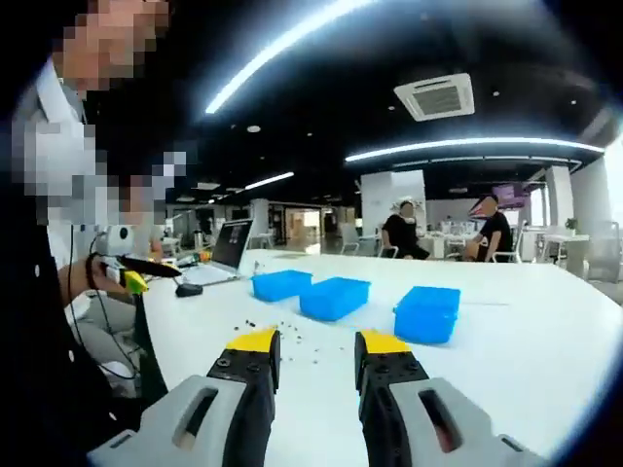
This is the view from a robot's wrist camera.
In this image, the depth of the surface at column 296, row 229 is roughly 16.8 feet.
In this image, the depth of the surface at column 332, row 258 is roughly 4.1 feet.
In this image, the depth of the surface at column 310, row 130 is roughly 10.4 feet.
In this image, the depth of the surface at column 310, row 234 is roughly 16.9 feet.
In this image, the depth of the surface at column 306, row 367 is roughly 0.8 feet.
